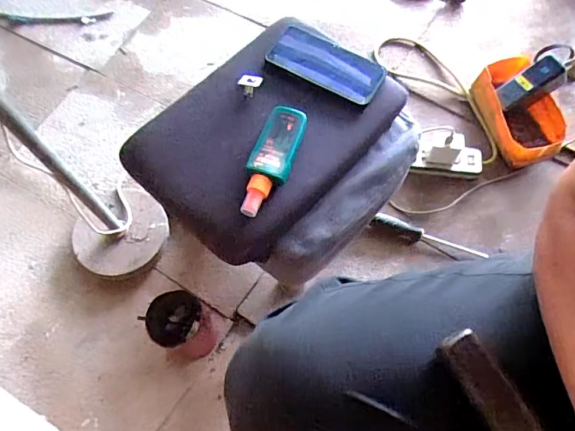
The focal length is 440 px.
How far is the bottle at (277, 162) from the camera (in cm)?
56.1
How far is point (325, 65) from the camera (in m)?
0.619
